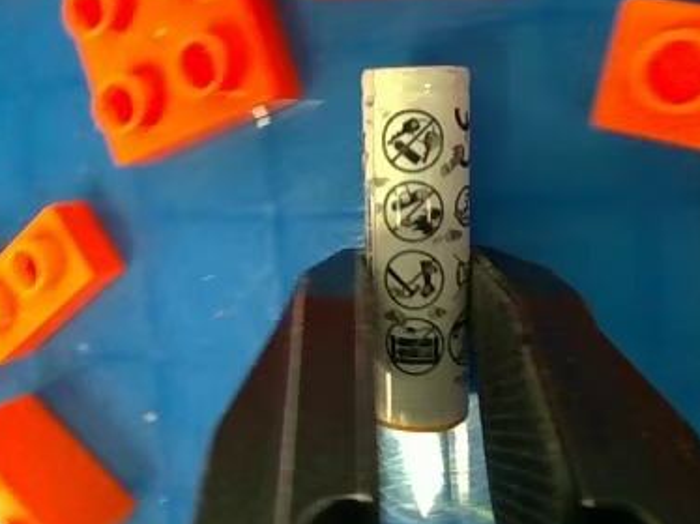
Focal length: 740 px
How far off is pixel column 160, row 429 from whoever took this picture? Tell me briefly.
5.4in.
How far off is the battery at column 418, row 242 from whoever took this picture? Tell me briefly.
3.7in.
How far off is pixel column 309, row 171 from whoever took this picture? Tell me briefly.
4.6in.
